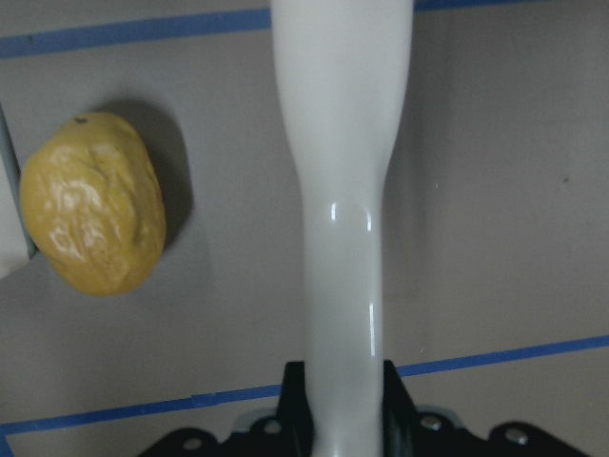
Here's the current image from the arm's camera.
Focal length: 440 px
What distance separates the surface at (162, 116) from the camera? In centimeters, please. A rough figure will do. 24 cm
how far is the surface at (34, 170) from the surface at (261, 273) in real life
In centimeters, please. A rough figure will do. 13 cm
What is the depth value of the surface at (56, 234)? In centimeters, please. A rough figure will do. 20 cm
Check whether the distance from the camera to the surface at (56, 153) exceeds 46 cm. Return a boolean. false
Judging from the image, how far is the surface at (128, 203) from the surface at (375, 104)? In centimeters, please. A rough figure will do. 13 cm
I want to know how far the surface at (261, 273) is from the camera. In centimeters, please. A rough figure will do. 27 cm
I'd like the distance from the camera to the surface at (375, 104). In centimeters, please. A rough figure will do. 13 cm
